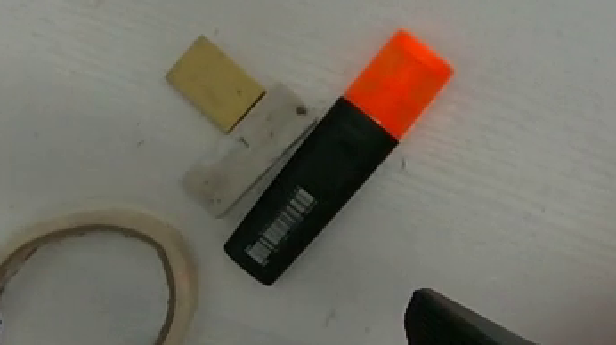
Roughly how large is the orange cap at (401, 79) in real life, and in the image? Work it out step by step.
Actual span ≈ 3.2 cm
Edges: (370, 118), (427, 48)
Span in the image = sqrt((427 - 370)^2 + (118 - 48)^2) = 90 px
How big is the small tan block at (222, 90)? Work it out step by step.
Actual span ≈ 3.2 cm
Edges: (182, 55), (246, 112)
Span in the image = sqrt((246 - 182)^2 + (112 - 55)^2) = 86 px
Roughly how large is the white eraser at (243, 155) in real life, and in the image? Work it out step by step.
Actual span ≈ 5.4 cm
Edges: (198, 201), (300, 99)
Span in the image = sqrt((300 - 198)^2 + (201 - 99)^2) = 144 px
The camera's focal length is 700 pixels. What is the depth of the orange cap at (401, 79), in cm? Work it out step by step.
Depth = focal length * actual span / span in the image = 700 * 3.2 / 90 = 24.9 cm
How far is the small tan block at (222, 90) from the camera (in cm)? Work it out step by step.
Depth = focal length * actual span / span in the image = 700 * 3.2 / 86 = 26.0 cm
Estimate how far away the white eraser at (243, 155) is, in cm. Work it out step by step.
Depth = focal length * actual span / span in the image = 700 * 5.4 / 144 = 26.3 cm
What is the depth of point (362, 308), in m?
0.272
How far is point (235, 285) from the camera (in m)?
0.278
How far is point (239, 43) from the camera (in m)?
0.273
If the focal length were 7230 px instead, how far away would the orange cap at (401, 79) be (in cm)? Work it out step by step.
Depth = focal length * actual span / span in the image = 7230 * 3.2 / 90 = 257.1 cm
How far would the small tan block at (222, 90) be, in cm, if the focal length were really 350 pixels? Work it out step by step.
Depth = focal length * actual span / span in the image = 350 * 3.2 / 86 = 13.0 cm
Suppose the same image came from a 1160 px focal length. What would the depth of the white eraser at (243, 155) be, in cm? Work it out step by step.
Depth = focal length * actual span / span in the image = 1160 * 5.4 / 144 = 43.5 cm
